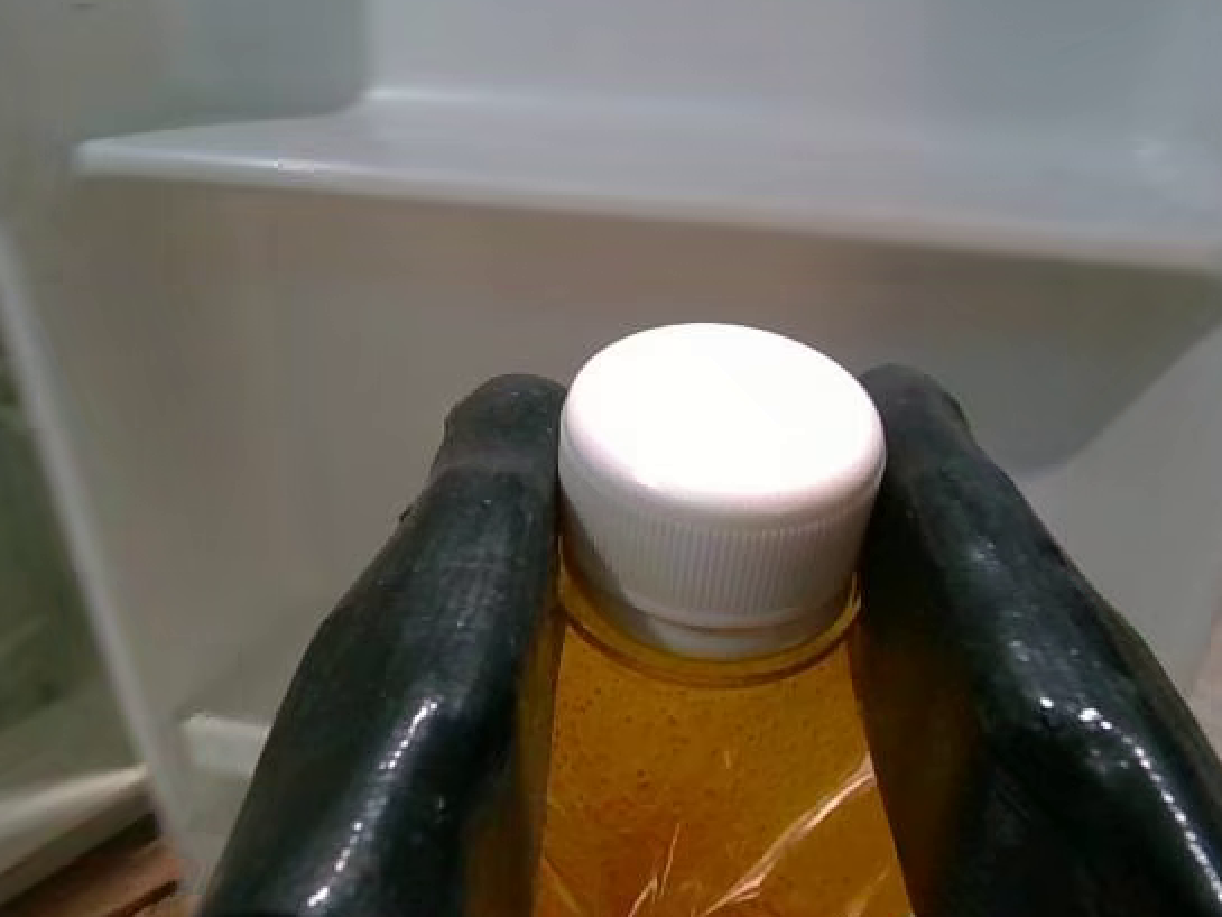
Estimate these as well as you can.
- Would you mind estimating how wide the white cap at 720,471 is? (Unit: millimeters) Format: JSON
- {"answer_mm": 26}
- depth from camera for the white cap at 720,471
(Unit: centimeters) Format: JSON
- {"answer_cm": 7.0}
